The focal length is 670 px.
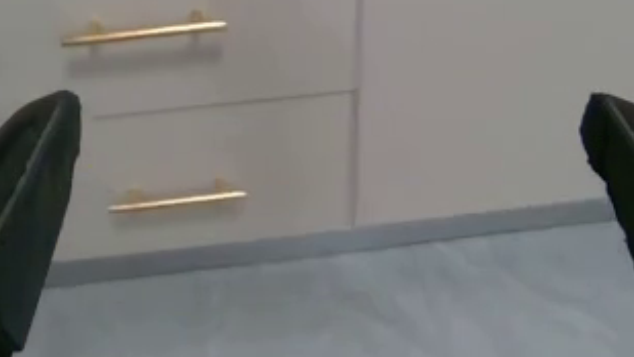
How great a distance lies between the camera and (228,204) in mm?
819

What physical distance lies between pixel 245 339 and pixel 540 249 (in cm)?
42.9

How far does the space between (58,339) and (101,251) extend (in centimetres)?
13.8

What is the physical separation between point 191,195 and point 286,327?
22.0 centimetres

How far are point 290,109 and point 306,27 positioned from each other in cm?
10.5

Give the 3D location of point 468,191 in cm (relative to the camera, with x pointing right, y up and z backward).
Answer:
(19.4, -1.6, -88.0)

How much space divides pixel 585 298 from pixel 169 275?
0.56 m

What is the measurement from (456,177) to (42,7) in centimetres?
52.3

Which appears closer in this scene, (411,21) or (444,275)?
(411,21)

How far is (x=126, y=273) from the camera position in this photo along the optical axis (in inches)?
36.52

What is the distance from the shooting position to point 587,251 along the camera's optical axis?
3.164ft

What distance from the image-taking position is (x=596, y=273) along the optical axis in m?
0.94

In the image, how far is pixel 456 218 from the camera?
3.090 feet

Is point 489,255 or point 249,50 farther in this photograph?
point 489,255

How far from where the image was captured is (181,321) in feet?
2.94

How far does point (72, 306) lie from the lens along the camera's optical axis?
0.91 m

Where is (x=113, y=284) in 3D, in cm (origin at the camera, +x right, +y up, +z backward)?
(-28.3, -14.6, -93.5)

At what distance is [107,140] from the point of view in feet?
2.36

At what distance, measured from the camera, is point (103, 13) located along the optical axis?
61.2 centimetres

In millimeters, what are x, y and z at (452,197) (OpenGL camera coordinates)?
(174, -24, -882)
